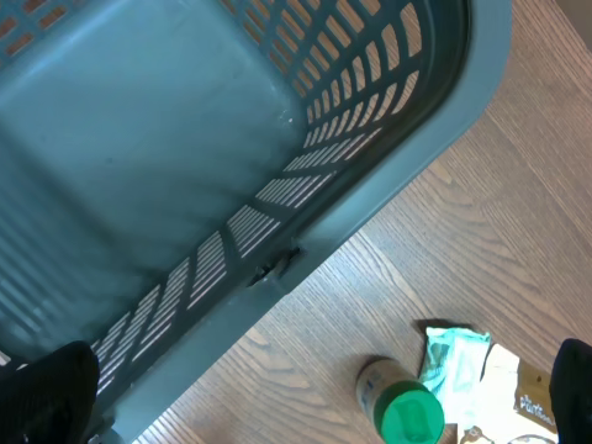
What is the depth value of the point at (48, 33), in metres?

Roughly 0.363 metres.

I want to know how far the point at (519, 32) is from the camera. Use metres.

Roughly 0.478 metres.

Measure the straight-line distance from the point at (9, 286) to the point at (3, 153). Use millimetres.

Roughly 122 millimetres.

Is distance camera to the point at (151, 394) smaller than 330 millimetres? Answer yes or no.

Yes.

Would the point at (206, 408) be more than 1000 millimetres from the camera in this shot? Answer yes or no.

No.

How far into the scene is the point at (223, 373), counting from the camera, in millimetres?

Roughly 433 millimetres.

